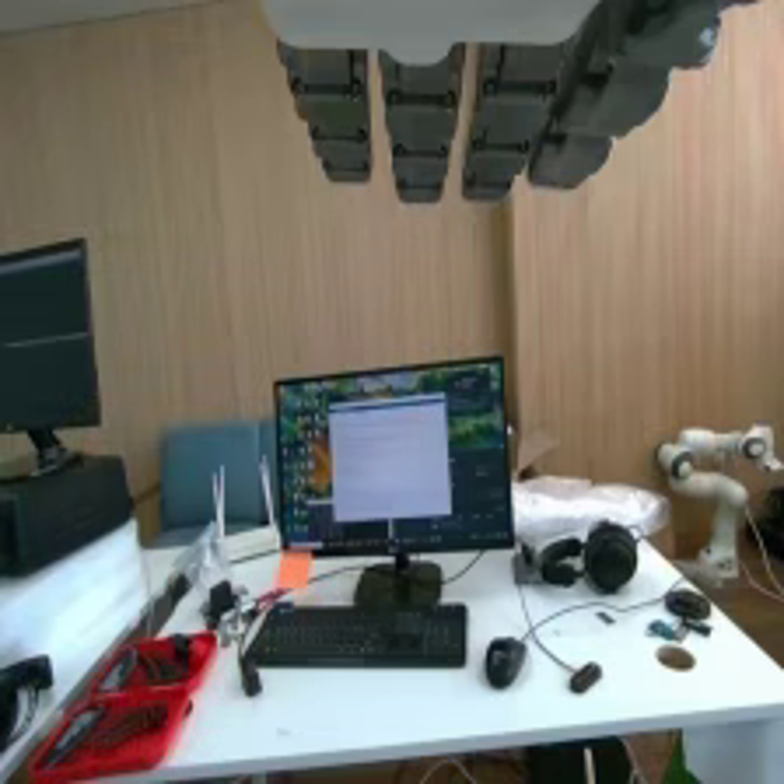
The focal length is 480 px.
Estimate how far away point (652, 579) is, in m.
1.044
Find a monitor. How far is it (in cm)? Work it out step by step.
Pixel: (393, 460)
Edge pixels: (281, 484), (508, 466)
Apparent span = √((508 − 281)² + (484 − 466)²) = 228 px
Physical span ≈ 52.3 cm
Distance = focal length × physical span / apparent span = 480 × 52.3 / 228 = 110.1 cm
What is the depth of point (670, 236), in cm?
246.6
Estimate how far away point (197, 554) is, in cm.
122.2
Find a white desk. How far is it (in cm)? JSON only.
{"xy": [376, 726], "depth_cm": 77.6}
